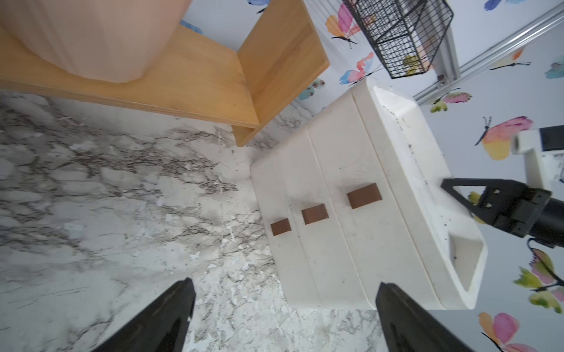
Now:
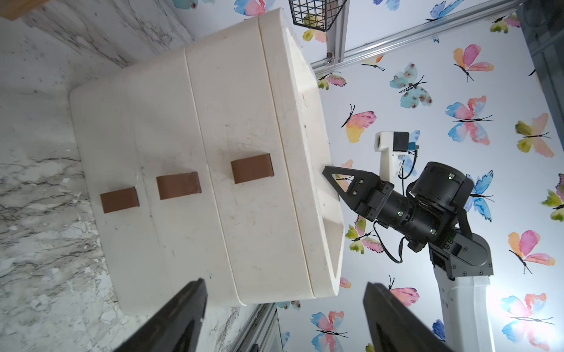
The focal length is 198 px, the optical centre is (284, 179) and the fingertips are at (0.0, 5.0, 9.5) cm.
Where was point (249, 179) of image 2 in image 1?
[363, 204]
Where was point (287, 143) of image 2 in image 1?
[388, 172]
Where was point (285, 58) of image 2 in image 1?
[376, 112]
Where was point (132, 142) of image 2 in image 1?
[284, 190]
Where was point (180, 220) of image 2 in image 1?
[317, 238]
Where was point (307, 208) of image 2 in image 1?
[418, 222]
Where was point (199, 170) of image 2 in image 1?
[325, 202]
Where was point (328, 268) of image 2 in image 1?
[452, 279]
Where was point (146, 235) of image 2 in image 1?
[297, 250]
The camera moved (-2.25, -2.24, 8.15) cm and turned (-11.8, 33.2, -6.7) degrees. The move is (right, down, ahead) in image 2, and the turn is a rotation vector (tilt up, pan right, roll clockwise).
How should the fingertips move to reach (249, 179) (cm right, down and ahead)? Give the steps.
Same point in image 1: (363, 204)
Lens distortion: small, but non-square pixels can throw off triangulation
Depth by eye ~ 17.2 cm
Right of the camera = (x - centre x) * depth / focal length = (249 - 284) * 17.2 / 198 = -3.0 cm
Down from the camera = (y - centre y) * depth / focal length = (179 - 179) * 17.2 / 198 = 0.0 cm
From the fingertips = (right, down, depth) - fingertips = (-3.0, 0.0, 17.2) - (0.0, 5.0, 9.5) = (-3.0, -5.0, 7.7) cm
Between the fingers? no
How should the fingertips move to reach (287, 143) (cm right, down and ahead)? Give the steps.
Same point in image 1: (388, 172)
Lens distortion: small
With the camera's turn undone = (388, 172) rotated by (11.8, -33.2, 6.7) degrees = (268, 137)
Disparity in x = 268 - 287 = -19 px
Pixels from centre = 268 - 284 = -16 px
Depth = (focal length * move right - pixels from centre * move ahead) / disparity = (198 * (-2.25) - (-16) * 8.15) / (-19) = (-445.5 - (-130.4)) / (-19) = -315.1 / (-19) = 16.6 cm
Right of the camera = (x - centre x) * depth / focal length = (287 - 284) * 16.6 / 198 = 0.3 cm
Down from the camera = (y - centre y) * depth / focal length = (143 - 179) * 16.6 / 198 = -3.0 cm
From the fingertips = (right, down, depth) - fingertips = (0.3, -3.0, 16.6) - (0.0, 5.0, 9.5) = (0.3, -8.0, 7.1) cm
Between the fingers? no
